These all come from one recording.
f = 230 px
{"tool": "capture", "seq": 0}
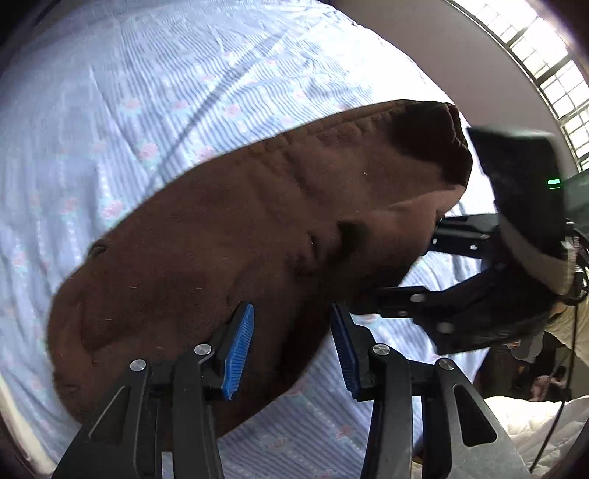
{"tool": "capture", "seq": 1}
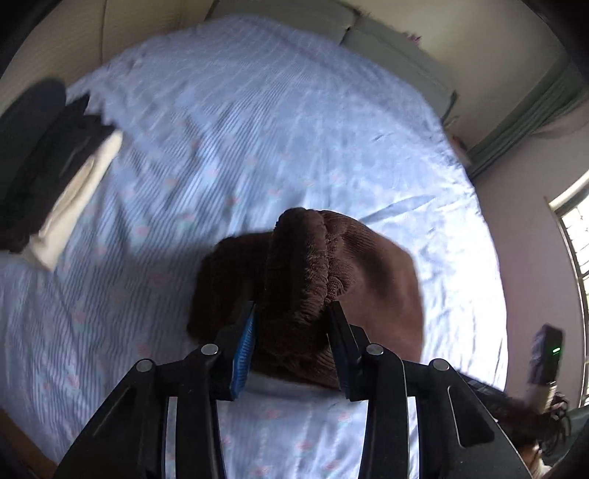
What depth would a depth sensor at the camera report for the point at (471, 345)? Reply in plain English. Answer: The point at (471, 345) is at a depth of 36.8 cm.
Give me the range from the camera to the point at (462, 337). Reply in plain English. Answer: The distance from the camera to the point at (462, 337) is 36.6 cm.
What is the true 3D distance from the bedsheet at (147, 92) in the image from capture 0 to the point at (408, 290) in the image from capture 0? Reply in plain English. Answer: The 3D distance between the bedsheet at (147, 92) in the image from capture 0 and the point at (408, 290) in the image from capture 0 comes to 34.2 cm.
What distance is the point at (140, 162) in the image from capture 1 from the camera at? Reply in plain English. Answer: The point at (140, 162) in the image from capture 1 is at a depth of 26.7 cm.
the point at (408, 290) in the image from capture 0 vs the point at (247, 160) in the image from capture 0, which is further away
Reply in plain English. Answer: Looking at the point at (408, 290) in the image from capture 0 and the point at (247, 160) in the image from capture 0, the one further back is the point at (247, 160) in the image from capture 0.
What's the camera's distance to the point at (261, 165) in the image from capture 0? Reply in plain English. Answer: In camera coordinates, the point at (261, 165) in the image from capture 0 has a depth of 19.0 cm.
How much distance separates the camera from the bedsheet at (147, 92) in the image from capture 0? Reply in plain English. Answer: Measured from the camera, the bedsheet at (147, 92) in the image from capture 0 is 19.0 cm away.
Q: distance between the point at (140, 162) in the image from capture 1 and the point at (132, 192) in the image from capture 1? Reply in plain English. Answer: The point at (140, 162) in the image from capture 1 and the point at (132, 192) in the image from capture 1 sit about 5.8 cm from each other.
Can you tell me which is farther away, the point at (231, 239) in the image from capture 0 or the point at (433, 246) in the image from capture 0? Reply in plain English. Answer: Measured from the camera, the farther of the point at (231, 239) in the image from capture 0 and the point at (433, 246) in the image from capture 0 is the point at (231, 239) in the image from capture 0.
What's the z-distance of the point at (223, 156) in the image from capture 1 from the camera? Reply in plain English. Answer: Relative to the camera, the point at (223, 156) in the image from capture 1 sits at a depth of 32.2 cm.
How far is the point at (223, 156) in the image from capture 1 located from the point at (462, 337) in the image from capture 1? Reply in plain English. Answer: The distance of the point at (223, 156) in the image from capture 1 from the point at (462, 337) in the image from capture 1 is about 59.9 cm.
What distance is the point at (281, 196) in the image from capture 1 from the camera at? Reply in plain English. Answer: From the lens, the point at (281, 196) in the image from capture 1 is about 32.8 cm away.
